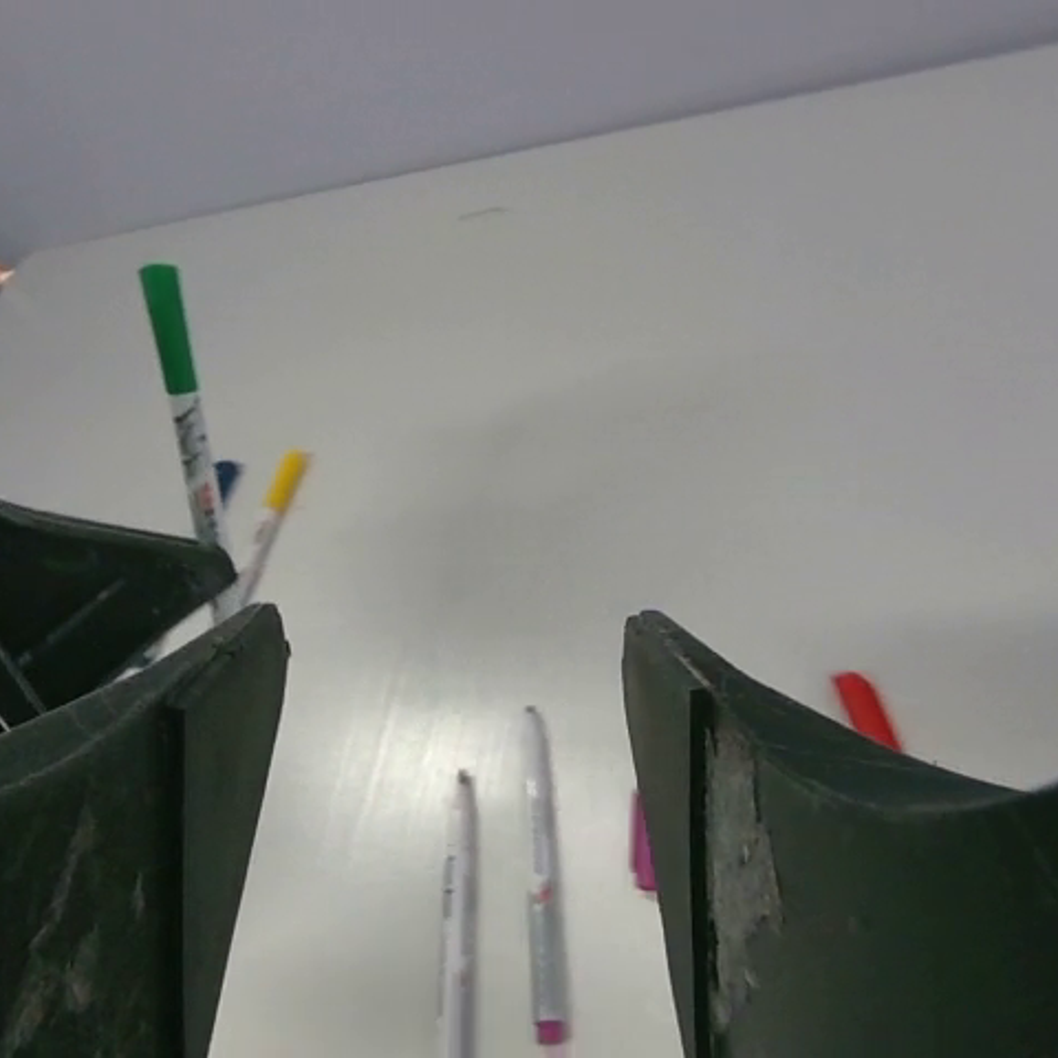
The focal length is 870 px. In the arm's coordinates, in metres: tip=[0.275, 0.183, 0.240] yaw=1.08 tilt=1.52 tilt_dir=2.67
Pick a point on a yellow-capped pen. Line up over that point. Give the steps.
Yellow-capped pen: pixel (289, 472)
Where the gripper would land: (702, 906)
Offset right in the picture: about -0.209 m
Offset up in the picture: about 0.259 m
Picture right, in the arm's axes = (cos(yaw), sin(yaw)) = (cos(1.08), sin(1.08)) = (0.471, 0.882)
Picture up, in the arm's axes = (-sin(yaw), cos(yaw)) = (-0.882, 0.471)
Move = offset right * picture right + offset up * picture up = -0.209 * (0.471, 0.882) + 0.259 * (-0.882, 0.471) = (-0.327, -0.062) m
New position = tip + move = (0.275, 0.183) + (-0.327, -0.062) = (-0.052, 0.121) m
Length of the move = sqrt((-0.327)^2 + (-0.062)^2) = 0.333 m
Lined up to begin with (within 0.02 m)? 0.333 >= 0.02, so no
